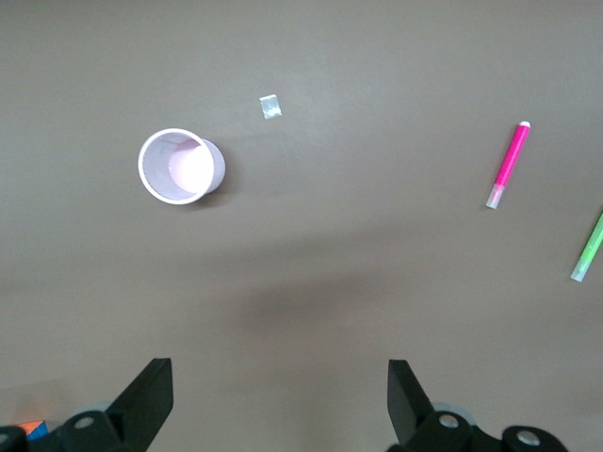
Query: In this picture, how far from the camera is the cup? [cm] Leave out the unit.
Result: 51.9
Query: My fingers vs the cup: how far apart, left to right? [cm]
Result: left: 16.6
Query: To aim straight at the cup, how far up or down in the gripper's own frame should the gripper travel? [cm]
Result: up: 12.3
